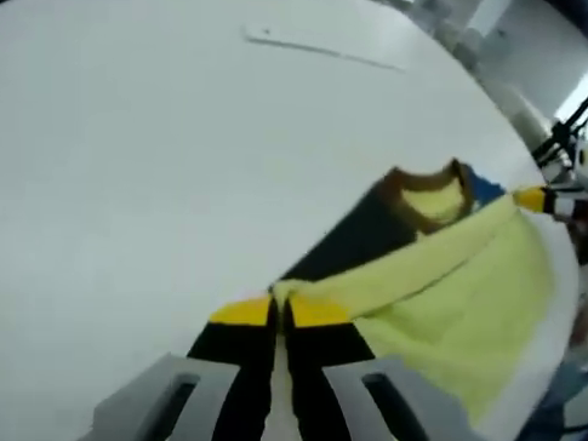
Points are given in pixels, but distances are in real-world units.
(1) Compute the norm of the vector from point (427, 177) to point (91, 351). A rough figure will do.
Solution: 0.28 m
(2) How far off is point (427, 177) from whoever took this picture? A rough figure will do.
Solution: 0.22 m
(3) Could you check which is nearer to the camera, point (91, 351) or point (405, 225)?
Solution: point (91, 351)
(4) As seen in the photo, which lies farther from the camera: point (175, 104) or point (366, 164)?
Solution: point (366, 164)
